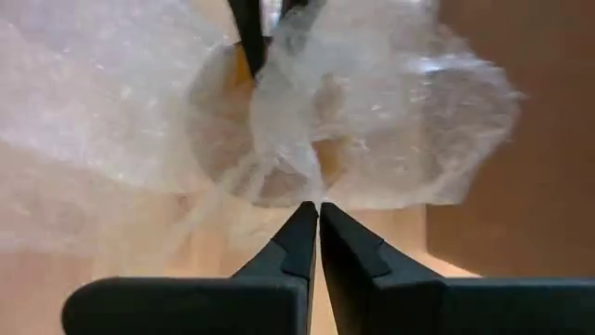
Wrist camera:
From the viewpoint of this photo, the spot at pixel 52,256 is 208 mm away.
From the viewpoint of this photo, the spot at pixel 566,25 is 174 mm away.
From the viewpoint of this photo, the spot at pixel 112,141 is 216 mm away.
From the viewpoint of this photo, the spot at pixel 529,208 is 190 mm away.
From the viewpoint of this photo, the spot at pixel 590,249 is 159 mm away.
From the viewpoint of this photo, the spot at pixel 509,263 is 203 mm away.
The spot at pixel 566,25 and the spot at pixel 590,249 are 127 mm apart.
